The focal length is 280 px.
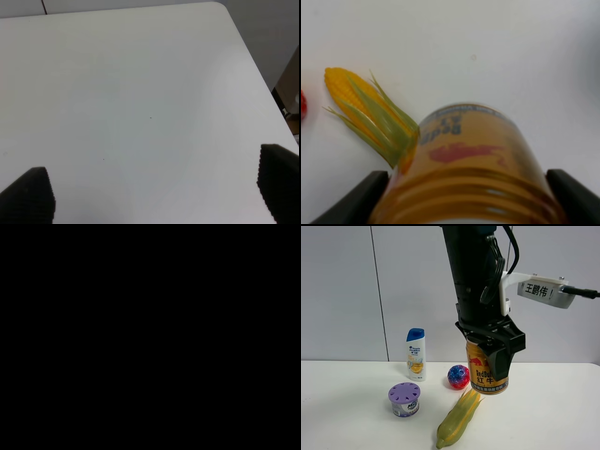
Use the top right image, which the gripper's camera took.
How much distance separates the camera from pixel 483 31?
290mm

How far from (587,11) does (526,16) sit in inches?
2.37

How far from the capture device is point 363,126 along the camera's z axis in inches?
10.80

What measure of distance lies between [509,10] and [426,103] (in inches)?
4.94

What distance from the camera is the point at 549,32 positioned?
0.29m

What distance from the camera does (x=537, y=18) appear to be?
0.29 m

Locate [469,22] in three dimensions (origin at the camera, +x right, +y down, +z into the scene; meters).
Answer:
(0.020, -0.090, 0.290)

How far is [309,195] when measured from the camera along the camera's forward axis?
1.010 feet

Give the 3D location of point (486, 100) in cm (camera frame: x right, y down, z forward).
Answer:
(3.8, -1.0, 29.3)

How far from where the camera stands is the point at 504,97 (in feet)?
0.96

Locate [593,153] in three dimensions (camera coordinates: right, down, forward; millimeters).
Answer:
(146, 44, 292)

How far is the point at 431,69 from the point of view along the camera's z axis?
0.29 meters

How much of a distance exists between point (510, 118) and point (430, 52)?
0.349 feet

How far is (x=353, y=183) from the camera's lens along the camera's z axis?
305 mm

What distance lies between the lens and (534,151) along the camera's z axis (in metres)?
0.29

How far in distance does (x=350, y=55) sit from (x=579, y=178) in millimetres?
269

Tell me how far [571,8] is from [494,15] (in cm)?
7.5

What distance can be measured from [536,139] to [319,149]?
0.23 m
